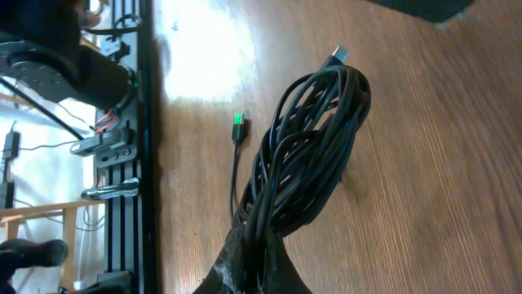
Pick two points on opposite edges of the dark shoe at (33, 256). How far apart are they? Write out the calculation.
Actual size: about 9.0 cm
Edges: (33, 242), (33, 265)
Size in pixels = 265 - 242 = 23 px
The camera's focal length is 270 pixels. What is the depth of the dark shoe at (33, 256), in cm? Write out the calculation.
Distance = focal length * actual size / size in pixels = 270 * 9.0 / 23 = 105.7 cm
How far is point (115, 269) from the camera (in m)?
0.301
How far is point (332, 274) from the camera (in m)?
0.235
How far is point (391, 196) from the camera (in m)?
0.232
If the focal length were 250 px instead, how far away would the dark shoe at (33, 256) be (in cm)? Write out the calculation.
Distance = focal length * actual size / size in pixels = 250 * 9.0 / 23 = 97.8 cm
